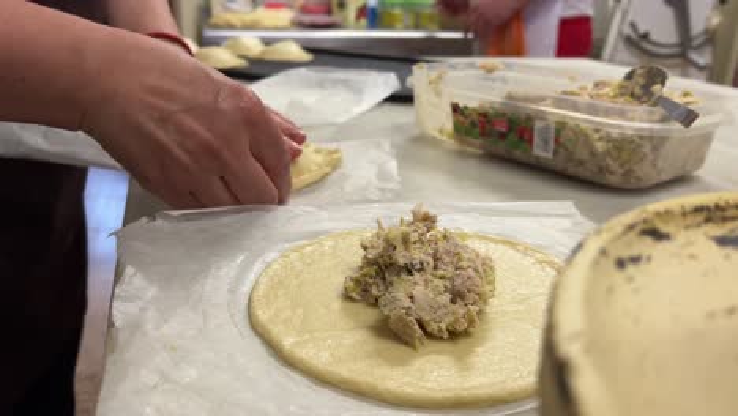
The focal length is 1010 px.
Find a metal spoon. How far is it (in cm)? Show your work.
Pixel: (655, 93)
Endpoints: (631, 70), (693, 123)
Apparent span = √((693 − 631)² + (123 − 70)²) = 82 px
Real span ≈ 6.6 cm
Depth = focal length × real span / apparent span = 1010 × 6.6 / 82 = 81.3 cm
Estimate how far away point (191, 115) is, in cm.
67.2
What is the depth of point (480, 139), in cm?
86.0
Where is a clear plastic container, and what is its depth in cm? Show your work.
Pixel: (560, 122)
Endpoints: (415, 93), (705, 153)
Apparent span = √((705 − 415)² + (153 − 93)²) = 296 px
Real span ≈ 23.9 cm
Depth = focal length × real span / apparent span = 1010 × 23.9 / 296 = 81.6 cm
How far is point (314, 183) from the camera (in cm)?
79.7
